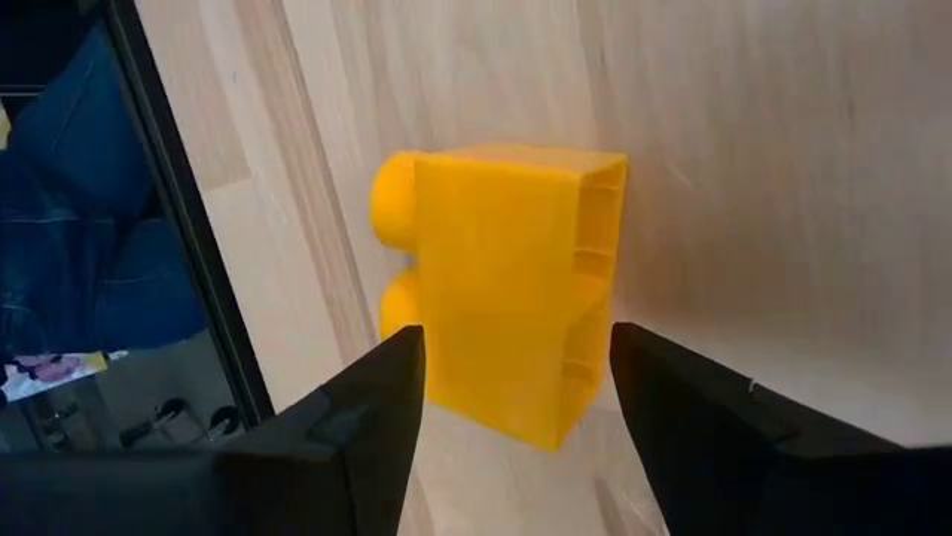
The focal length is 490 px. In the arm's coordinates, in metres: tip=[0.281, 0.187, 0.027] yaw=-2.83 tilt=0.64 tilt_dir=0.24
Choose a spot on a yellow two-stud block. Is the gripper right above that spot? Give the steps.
Yellow two-stud block: at (506, 283)
Where the gripper would land: (520, 351)
Gap right in the picture: about -0.001 m
Gap up in the picture: about 0.017 m
Picture right, in the arm's axes = (cos(yaw), sin(yaw)) = (cos(-2.83), sin(-2.83)) = (-0.952, -0.307)
Picture up, in the arm's axes = (-sin(yaw), cos(yaw)) = (0.307, -0.952)
Move = gap right * picture right + gap up * picture up = -0.001 * (-0.952, -0.307) + 0.017 * (0.307, -0.952) = (0.006, -0.016) m
Goal = tip + move = (0.281, 0.187) + (0.006, -0.016) = (0.287, 0.171) m
Length of the move = sqrt(0.006^2 + (-0.016)^2) = 0.017 m
Lined up (within 0.02 m)? 0.017 < 0.02, so yes
